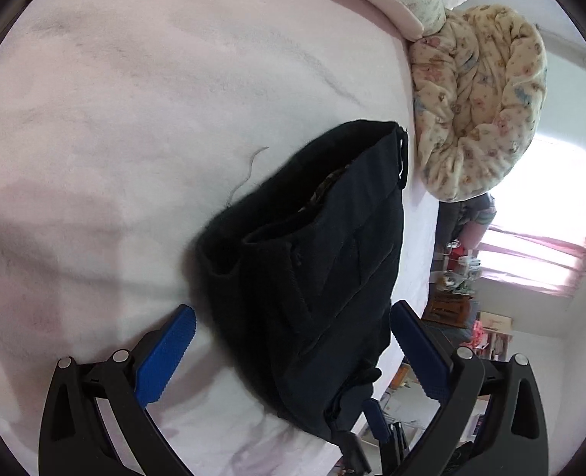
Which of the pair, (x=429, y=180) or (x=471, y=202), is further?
(x=471, y=202)

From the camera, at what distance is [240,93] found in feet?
0.30

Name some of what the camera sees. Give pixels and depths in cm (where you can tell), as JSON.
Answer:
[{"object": "rolled flowery blanket", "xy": [481, 103]}, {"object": "soft pink sheet", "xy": [179, 103], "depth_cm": 7.2}]

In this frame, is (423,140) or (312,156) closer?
(312,156)

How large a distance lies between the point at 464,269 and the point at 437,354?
2446 mm

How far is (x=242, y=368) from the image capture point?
131 millimetres

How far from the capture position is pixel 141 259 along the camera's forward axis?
75 millimetres

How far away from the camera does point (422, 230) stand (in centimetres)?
65.6

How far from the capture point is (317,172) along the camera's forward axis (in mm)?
143

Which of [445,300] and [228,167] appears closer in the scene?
[228,167]

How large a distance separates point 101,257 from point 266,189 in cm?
8.4

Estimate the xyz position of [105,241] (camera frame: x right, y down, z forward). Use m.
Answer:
(-0.065, 0.001, 0.063)

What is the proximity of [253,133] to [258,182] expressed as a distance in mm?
25

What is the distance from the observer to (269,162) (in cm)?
11.9

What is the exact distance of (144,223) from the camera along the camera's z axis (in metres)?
0.07

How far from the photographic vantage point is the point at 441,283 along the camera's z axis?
2.00 m

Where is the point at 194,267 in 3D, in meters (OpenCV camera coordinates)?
(-0.043, 0.013, 0.096)

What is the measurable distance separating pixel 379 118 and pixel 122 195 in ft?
0.85
